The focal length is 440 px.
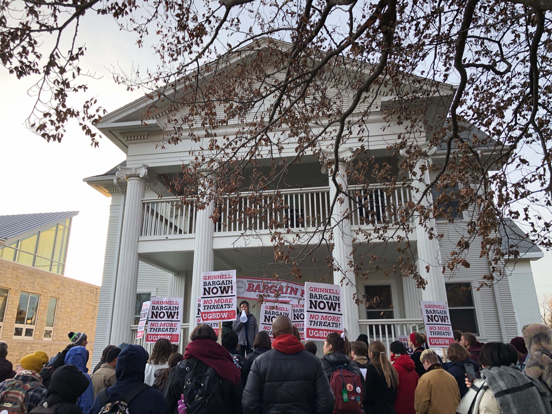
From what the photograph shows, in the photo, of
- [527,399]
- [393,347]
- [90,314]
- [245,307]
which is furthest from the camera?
[90,314]

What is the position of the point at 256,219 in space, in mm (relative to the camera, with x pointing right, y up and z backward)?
(-540, -348, -12320)

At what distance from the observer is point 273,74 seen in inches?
297

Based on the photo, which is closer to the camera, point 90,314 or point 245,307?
point 245,307

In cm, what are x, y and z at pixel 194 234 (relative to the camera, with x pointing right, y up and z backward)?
(-233, -79, -1263)

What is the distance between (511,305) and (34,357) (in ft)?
43.8

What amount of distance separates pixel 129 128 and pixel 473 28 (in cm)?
1005

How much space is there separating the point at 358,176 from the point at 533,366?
15.2 feet

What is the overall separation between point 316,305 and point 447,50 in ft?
16.5

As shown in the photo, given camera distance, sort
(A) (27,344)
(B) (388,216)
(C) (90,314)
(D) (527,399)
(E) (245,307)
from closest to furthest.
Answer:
(D) (527,399)
(E) (245,307)
(B) (388,216)
(A) (27,344)
(C) (90,314)

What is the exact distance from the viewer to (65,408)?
3.52 metres

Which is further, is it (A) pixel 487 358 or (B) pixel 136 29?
(B) pixel 136 29

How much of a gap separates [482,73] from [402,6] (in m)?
1.99

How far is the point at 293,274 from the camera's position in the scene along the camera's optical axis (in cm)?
786

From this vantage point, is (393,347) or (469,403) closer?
(469,403)

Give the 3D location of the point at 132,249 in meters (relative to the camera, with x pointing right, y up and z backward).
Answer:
(-4.12, -1.24, -12.65)

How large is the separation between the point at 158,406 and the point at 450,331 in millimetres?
7469

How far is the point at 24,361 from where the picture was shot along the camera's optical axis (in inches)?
184

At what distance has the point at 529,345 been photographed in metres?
4.11

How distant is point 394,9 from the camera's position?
6.27m

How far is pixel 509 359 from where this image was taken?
11.1 feet

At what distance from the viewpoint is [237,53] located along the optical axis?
11.8 m

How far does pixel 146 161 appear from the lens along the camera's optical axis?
13.3m
